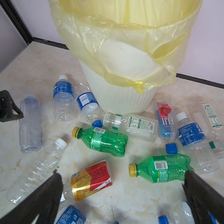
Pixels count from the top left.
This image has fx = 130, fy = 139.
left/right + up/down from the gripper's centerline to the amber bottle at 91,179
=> Left by 2.8 inches, down by 7.4 inches
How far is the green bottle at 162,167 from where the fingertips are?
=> 9.8 inches
